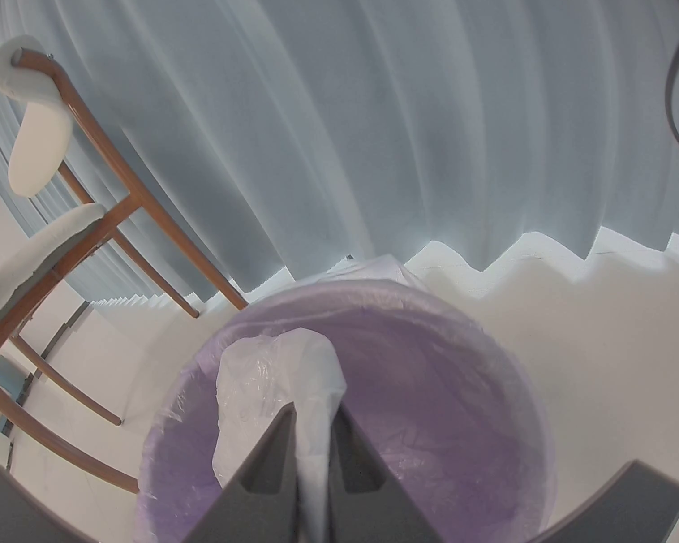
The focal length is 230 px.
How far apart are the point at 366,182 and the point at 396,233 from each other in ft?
0.391

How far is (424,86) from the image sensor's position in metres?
0.266

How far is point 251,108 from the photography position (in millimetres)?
329

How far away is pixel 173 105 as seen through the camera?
318 mm

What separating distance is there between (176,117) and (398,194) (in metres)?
0.443

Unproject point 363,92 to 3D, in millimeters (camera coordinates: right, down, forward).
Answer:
(40, -257, 292)

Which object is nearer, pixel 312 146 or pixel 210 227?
pixel 312 146

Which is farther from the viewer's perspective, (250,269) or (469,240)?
(250,269)

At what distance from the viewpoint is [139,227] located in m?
0.473

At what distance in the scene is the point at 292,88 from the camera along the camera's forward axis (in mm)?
281

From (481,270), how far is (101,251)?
143.0cm

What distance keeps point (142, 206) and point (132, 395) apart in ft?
1.613

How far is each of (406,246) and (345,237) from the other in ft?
0.409

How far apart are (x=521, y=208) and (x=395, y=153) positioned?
24.1cm

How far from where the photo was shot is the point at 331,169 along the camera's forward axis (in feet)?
1.168

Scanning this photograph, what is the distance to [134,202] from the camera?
0.291m

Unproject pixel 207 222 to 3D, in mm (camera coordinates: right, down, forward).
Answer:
(-285, -111, 457)

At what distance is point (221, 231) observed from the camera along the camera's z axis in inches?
17.96

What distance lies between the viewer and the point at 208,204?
1.424ft

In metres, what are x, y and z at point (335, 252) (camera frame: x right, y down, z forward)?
(-0.009, -0.043, 0.537)

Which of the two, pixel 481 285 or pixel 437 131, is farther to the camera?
pixel 481 285
